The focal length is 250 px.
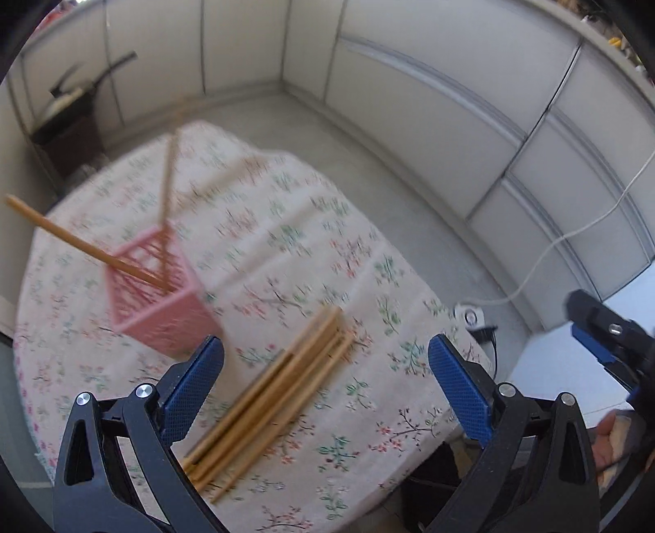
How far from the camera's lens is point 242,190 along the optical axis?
0.344 metres

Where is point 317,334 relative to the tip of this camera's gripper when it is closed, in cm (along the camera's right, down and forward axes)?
(-0.9, 3.1, 11.6)

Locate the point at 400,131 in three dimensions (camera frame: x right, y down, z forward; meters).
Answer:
(0.229, -0.431, 0.692)

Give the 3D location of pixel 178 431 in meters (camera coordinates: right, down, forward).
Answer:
(-0.050, 0.055, 0.060)

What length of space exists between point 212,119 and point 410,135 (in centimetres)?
83.7

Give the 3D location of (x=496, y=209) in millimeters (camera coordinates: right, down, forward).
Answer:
(447, -154, 548)

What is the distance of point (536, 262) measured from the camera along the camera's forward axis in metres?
0.487

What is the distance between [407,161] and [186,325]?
770mm

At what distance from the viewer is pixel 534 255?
19.48 inches

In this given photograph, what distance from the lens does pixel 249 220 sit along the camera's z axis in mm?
316

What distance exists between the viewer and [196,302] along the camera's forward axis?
17.3cm

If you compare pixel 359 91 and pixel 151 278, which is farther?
pixel 359 91

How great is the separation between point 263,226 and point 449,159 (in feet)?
1.869

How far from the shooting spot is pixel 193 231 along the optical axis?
0.295m

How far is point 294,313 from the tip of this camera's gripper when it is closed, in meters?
0.141

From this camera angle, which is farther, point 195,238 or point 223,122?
point 223,122

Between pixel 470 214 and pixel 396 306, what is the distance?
51.2 cm

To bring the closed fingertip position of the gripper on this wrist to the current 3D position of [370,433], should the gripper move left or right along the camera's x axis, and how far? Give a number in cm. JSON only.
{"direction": "right", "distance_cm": 4.3}

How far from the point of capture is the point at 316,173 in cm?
39.0

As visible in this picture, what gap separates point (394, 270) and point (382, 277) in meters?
0.021

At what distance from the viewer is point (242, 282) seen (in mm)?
272

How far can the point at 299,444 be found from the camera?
198 mm

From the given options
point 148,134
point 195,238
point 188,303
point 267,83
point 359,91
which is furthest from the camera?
point 267,83

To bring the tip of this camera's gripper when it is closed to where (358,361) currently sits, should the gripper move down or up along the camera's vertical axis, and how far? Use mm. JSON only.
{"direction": "down", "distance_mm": 64}

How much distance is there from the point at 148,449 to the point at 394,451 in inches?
9.60

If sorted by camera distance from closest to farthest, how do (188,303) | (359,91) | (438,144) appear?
(188,303) < (438,144) < (359,91)
